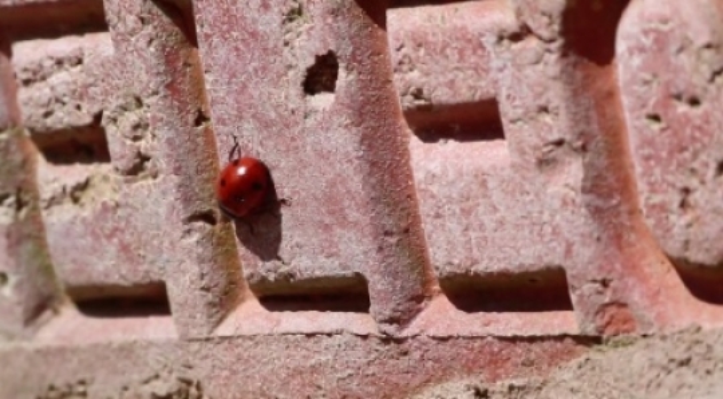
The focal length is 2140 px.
Question: The ladybug shell — depth in cm? A rough figure will do.
Answer: The camera is 22 cm from the ladybug shell.

Question: What's the camera depth reading for the brick hole at (509,292) in cm? A rough figure will do.
Answer: Depth: 21 cm.

